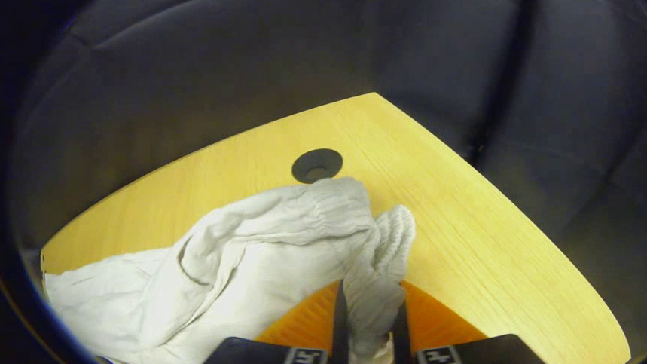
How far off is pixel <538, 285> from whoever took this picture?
about 10.1 centimeters
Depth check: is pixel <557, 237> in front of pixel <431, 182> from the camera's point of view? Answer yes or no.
no
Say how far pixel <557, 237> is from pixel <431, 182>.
about 39.5 centimeters
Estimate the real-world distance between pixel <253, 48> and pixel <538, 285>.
about 36.2 centimeters
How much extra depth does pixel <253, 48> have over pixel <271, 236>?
about 6.1 centimeters
